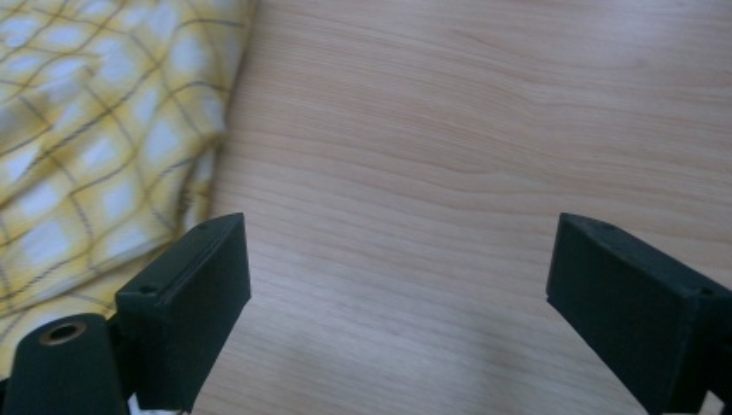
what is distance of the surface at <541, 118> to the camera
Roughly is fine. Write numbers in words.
Seven inches
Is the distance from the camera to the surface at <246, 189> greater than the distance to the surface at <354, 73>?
No
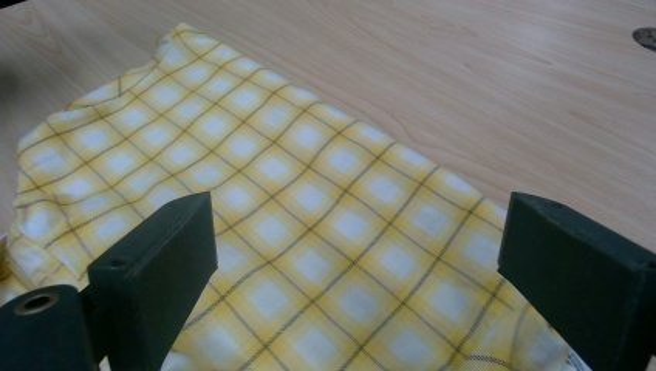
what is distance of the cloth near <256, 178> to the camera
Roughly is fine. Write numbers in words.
Eight inches
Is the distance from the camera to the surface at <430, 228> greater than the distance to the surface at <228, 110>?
No
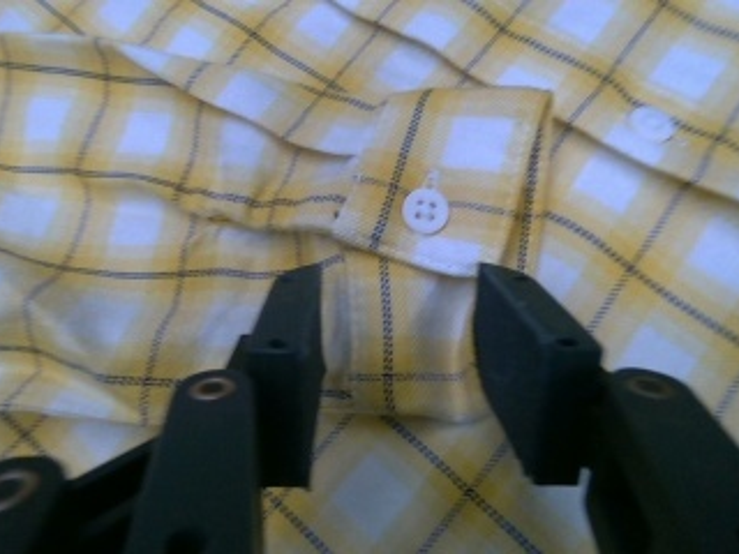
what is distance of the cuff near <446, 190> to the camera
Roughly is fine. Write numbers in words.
Five inches
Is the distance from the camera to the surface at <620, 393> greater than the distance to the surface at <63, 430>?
No
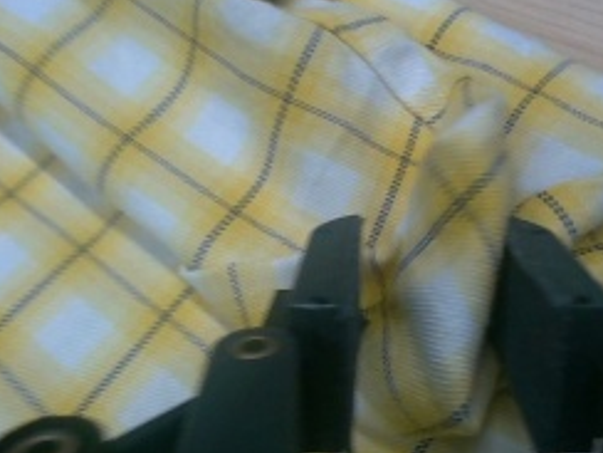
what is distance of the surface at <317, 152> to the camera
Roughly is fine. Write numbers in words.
Five inches
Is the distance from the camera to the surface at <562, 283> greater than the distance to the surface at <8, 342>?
No
